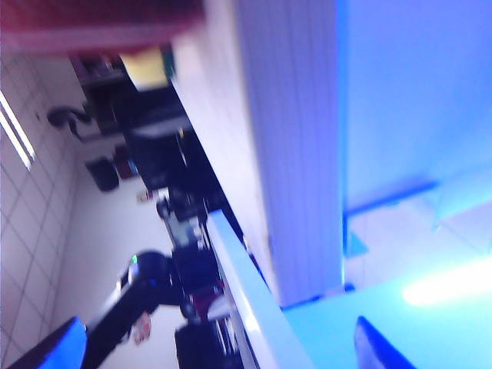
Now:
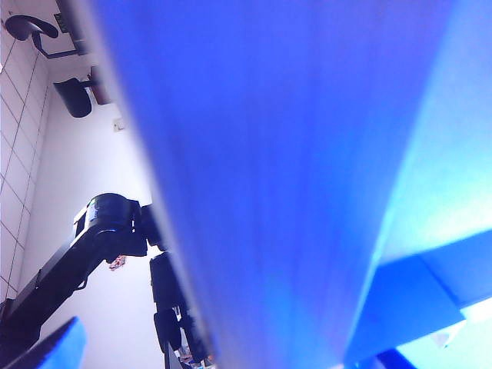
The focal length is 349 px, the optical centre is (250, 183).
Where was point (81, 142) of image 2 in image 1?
[105, 216]
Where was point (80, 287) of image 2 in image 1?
[123, 339]
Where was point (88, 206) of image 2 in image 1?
[130, 264]
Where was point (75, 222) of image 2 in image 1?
[119, 279]
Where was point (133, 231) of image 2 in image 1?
[170, 281]
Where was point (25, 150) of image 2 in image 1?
[53, 228]
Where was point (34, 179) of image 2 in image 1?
[61, 255]
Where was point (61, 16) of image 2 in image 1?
[88, 104]
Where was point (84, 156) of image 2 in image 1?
[108, 230]
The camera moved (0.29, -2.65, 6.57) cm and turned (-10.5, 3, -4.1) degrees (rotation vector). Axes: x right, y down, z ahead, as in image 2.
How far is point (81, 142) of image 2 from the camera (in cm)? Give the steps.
In image 1: (105, 216)
Lens distortion: small
With the camera's turn undone = (105, 216) rotated by (10.5, -3, 4.1) degrees = (83, 141)
Parallax in x = 83 - 81 = 2 px, too small to triangulate
Estimated depth ≈ 537.2 cm
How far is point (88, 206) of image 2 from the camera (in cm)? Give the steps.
In image 1: (130, 264)
Lens distortion: small
With the camera's turn undone = (130, 264) rotated by (10.5, -3, 4.1) degrees = (109, 190)
Parallax in x = 109 - 88 = 21 px
Pixels from centre = 109 - 250 = -141 px
Depth = (focal length * move right - pixels from centre * move ahead) / parallax = (349 * 0.29 - (-141) * 6.57) / 21 = (101.21 - (-926.37)) / 21 = 1027.58 / 21 = 48.9 cm
